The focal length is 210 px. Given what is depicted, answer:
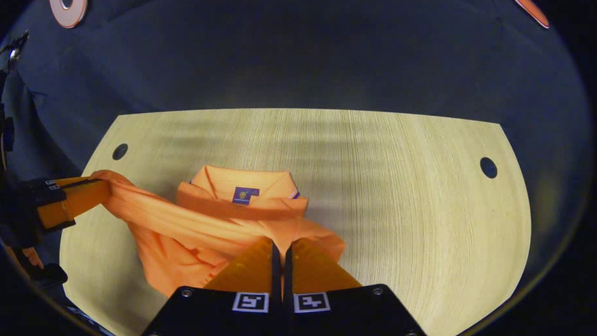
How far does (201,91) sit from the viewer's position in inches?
14.59

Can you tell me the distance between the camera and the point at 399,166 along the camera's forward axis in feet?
1.09

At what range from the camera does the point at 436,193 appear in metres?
0.29

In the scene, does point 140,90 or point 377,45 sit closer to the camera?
point 377,45

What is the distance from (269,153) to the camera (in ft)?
1.20

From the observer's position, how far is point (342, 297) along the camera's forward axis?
6.9cm

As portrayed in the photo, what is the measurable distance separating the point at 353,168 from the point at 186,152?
12.63 inches

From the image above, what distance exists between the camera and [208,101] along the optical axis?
1.329 ft

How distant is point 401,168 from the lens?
0.33m

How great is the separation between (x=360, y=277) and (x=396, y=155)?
236 mm

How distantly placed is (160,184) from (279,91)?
12.10 inches

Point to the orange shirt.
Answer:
[225,221]

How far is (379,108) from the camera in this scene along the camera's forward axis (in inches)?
14.83

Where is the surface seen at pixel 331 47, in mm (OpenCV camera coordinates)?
(52, -193, 250)

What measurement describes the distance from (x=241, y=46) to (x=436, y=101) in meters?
0.37

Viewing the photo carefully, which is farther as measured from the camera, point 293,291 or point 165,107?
point 165,107

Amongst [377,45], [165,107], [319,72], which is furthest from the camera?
[165,107]

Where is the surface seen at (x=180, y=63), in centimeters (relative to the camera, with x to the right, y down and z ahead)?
(-21.2, -21.3, 29.0)

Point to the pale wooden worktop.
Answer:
(414,202)
